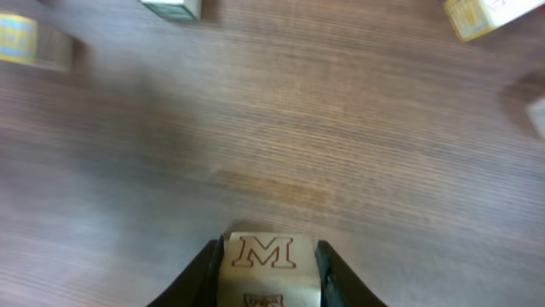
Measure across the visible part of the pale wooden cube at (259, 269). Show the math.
Actual span ~ 2.9 cm
Edge pixels: (220, 269), (318, 269)
Span in the image = 318 - 220 = 98 px
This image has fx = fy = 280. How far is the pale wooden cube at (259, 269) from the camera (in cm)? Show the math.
Distance = focal length * actual span / span in the image = 280 * 2.9 / 98 = 8.3 cm
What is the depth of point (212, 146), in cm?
21.0
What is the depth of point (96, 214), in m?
0.227
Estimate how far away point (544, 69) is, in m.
0.181
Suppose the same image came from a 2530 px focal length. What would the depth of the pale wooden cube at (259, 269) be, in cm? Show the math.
Distance = focal length * actual span / span in the image = 2530 * 2.9 / 98 = 74.9 cm
